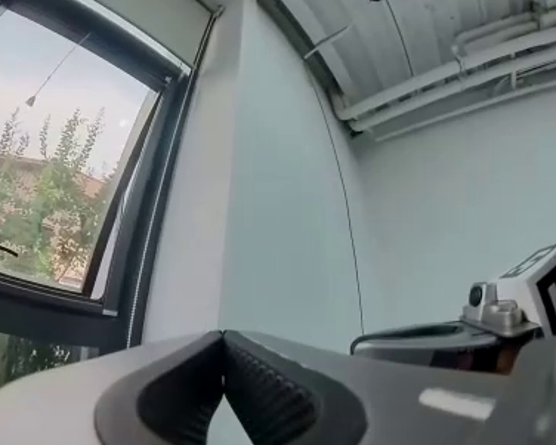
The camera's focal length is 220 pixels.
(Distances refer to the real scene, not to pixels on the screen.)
The estimated distance from the point at (278,96) to the point at (373,157) is 150 centimetres.
The estimated distance from the point at (231,198) to the point at (160,21) is 83 centimetres.
The estimated distance from the point at (260,237) to the point at (411,85) is 172 centimetres.
The range from the camera to the point at (374,56) is 152 centimetres.
Looking at the point at (411,85) and the point at (160,21), the camera sits closer to the point at (160,21).
From the lens, the point at (260,237) is about 38 centimetres away.
When the point at (373,157) and the point at (231,198) are compared by camera distance, the farther is the point at (373,157).
The distance from the camera to the point at (278,96) comes out to 68 centimetres.
